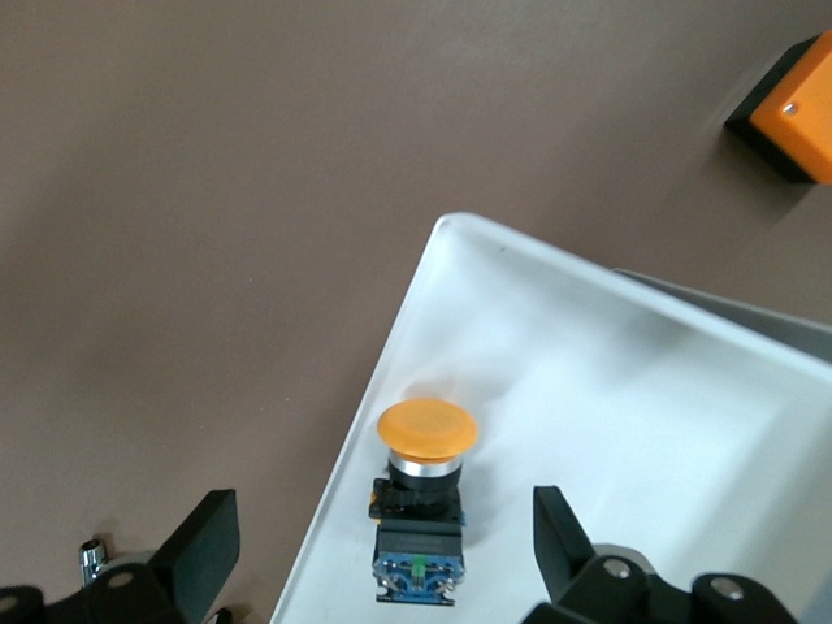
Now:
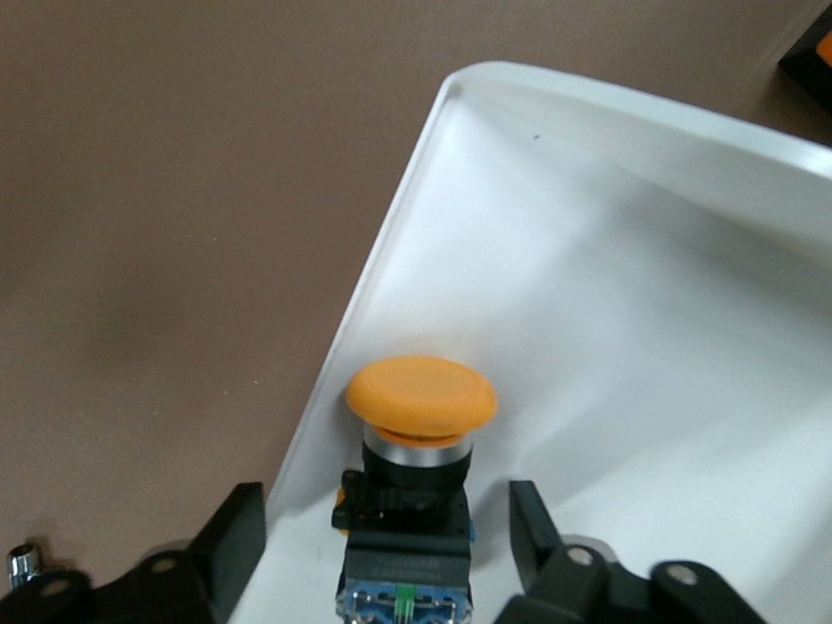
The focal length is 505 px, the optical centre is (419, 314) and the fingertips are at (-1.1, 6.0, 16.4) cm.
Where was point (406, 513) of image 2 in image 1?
[418, 507]
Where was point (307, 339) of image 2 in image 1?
[329, 362]
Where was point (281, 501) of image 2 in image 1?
[329, 500]
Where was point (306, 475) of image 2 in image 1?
[348, 481]
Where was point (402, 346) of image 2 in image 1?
[414, 392]
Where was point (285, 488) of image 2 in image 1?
[333, 491]
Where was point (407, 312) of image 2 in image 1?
[417, 370]
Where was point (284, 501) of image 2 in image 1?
[331, 500]
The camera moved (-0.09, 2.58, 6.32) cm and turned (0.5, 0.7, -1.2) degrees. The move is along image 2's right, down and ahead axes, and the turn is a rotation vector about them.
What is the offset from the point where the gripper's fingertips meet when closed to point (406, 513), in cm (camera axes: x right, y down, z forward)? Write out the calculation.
In image 1: (418, 507)
Lens distortion: small
With the camera's turn undone = (418, 507) rotated by (-0.5, -0.7, 1.2) degrees = (408, 512)
Disparity in x = 408 - 406 = 2 px, too small to triangulate
Estimated depth ≈ 13.0 cm
Right of the camera = (x - centre x) × depth / focal length = (406 - 419) × 13.0 / 505 = -0.3 cm
Down from the camera = (y - centre y) × depth / focal length = (513 - 314) × 13.0 / 505 = 5.1 cm
Offset = (right, down, depth) - fingertips = (-0.3, 5.1, 13.0) - (-1.1, 6.0, 16.4) = (0.8, -0.9, -3.4) cm
Between the fingers? maybe
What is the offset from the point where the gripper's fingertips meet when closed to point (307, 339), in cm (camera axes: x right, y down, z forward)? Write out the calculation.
In image 1: (329, 362)
Lens distortion: small
With the camera's turn undone = (329, 362) rotated by (-0.5, -0.7, 1.2) degrees = (322, 365)
Disparity in y = 365 - 339 = 26 px
Pixels from centre = 365 - 314 = 51 px
Depth = (focal length × move down - pixels from centre × move ahead) / disparity = (505 × 2.58 - 51 × 6.32) / 26 = (1302.9 - 322.32) / 26 = 980.58 / 26 = 37.7 cm
Right of the camera = (x - centre x) × depth / focal length = (307 - 419) × 37.7 / 505 = -8.4 cm
Down from the camera = (y - centre y) × depth / focal length = (339 - 314) × 37.7 / 505 = 1.9 cm
Offset = (right, down, depth) - fingertips = (-8.4, 1.9, 37.7) - (-1.1, 6.0, 16.4) = (-7.3, -4.1, 21.3) cm
Between the fingers? no
